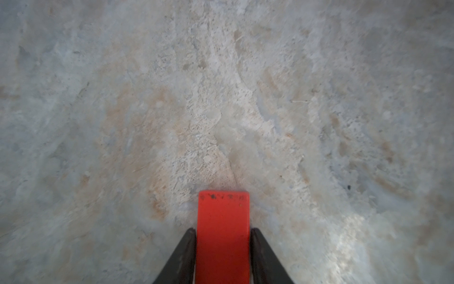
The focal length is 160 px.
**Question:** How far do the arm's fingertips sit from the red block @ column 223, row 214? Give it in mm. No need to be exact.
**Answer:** Approx. 15 mm.

